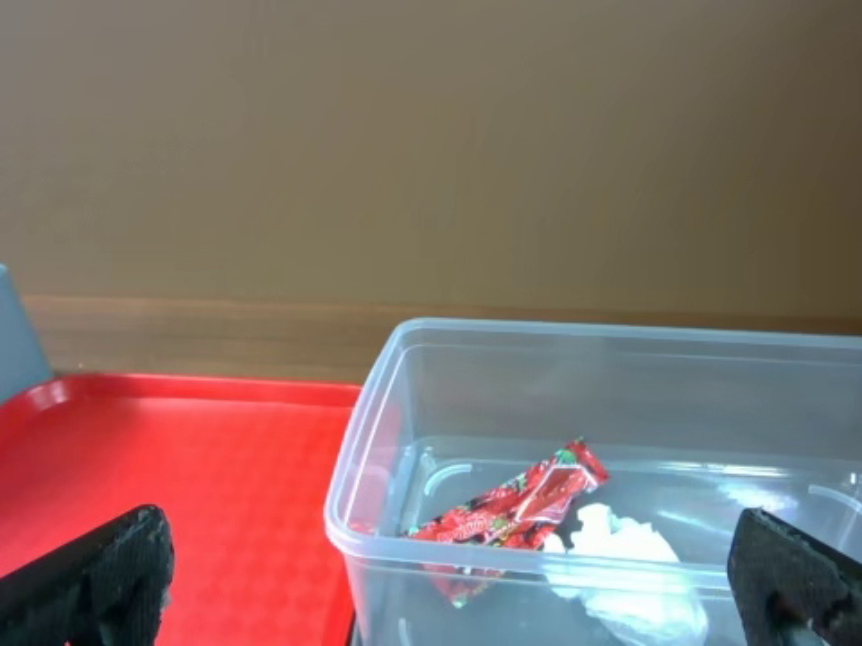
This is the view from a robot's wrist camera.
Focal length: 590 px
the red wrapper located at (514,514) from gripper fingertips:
243 millimeters
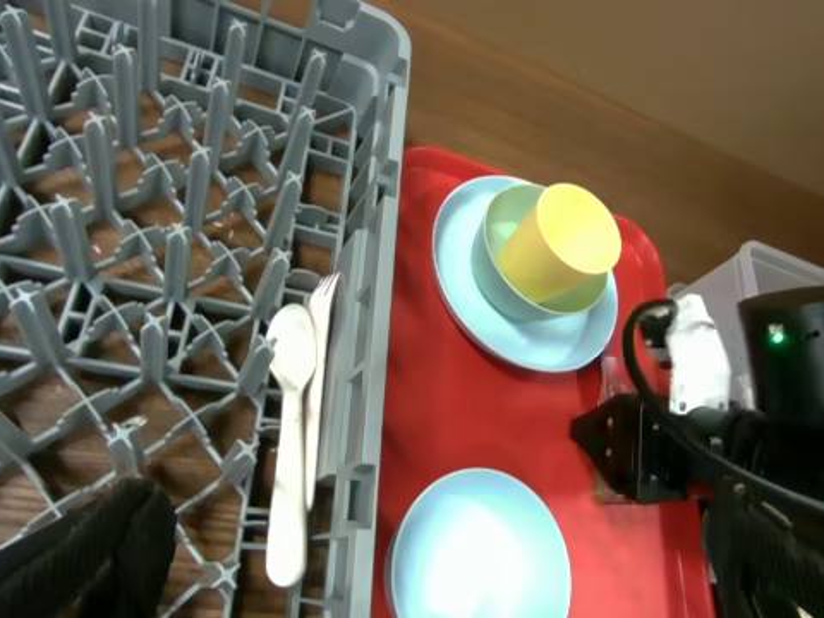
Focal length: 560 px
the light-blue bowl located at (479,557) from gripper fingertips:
296 millimeters
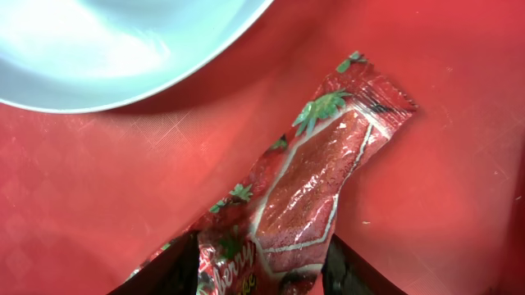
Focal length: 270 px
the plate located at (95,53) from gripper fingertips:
97 millimeters
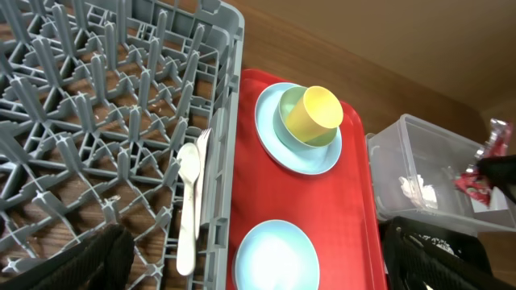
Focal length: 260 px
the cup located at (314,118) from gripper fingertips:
322 millimeters
